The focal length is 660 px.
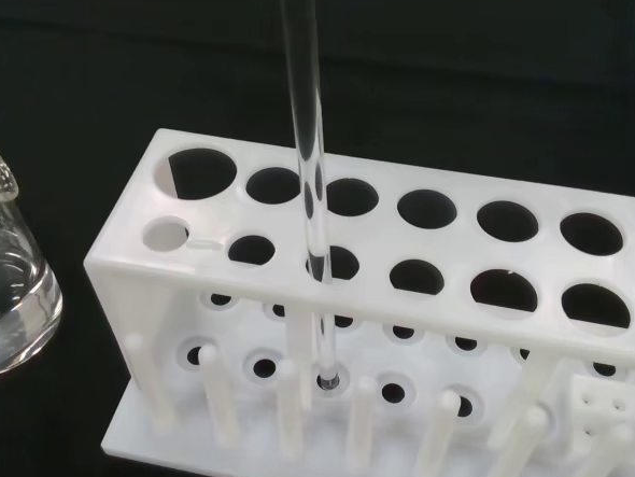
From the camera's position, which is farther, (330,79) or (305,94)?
(330,79)

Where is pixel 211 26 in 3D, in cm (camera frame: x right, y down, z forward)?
(-7.5, -15.0, 47.0)

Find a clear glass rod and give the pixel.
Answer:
(307, 179)

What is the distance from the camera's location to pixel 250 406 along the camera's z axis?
274 millimetres

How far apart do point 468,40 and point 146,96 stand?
0.221 meters

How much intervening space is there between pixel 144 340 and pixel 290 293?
2.09 inches

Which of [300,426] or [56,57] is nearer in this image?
[300,426]

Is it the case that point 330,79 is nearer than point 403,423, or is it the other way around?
point 403,423

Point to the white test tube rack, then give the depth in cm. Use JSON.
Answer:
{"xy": [401, 309], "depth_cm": 20.9}

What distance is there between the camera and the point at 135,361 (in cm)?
22.8

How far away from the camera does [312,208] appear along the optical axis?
19.7 centimetres

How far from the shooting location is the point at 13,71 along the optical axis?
17.07 inches

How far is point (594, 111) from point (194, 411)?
30.1 cm

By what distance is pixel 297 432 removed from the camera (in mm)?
245

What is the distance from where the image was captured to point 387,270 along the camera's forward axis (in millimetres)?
218

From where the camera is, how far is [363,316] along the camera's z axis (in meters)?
0.213

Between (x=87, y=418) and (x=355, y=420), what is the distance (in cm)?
12.1

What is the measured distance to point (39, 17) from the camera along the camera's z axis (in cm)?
47.5

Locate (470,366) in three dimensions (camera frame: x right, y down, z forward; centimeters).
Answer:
(6.7, 5.6, 28.7)
